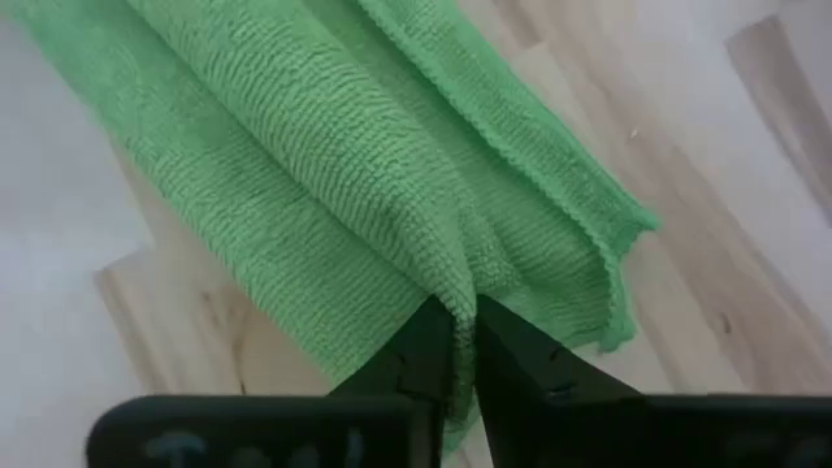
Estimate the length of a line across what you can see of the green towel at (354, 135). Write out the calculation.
Real size: about 9.8 cm
Endpoints: (222, 260), (471, 27)
Apparent size = sqrt((471 - 222)^2 + (260 - 27)^2) = 341 px
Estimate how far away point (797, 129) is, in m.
0.124
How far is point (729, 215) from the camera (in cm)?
12.2
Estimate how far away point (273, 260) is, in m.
0.117
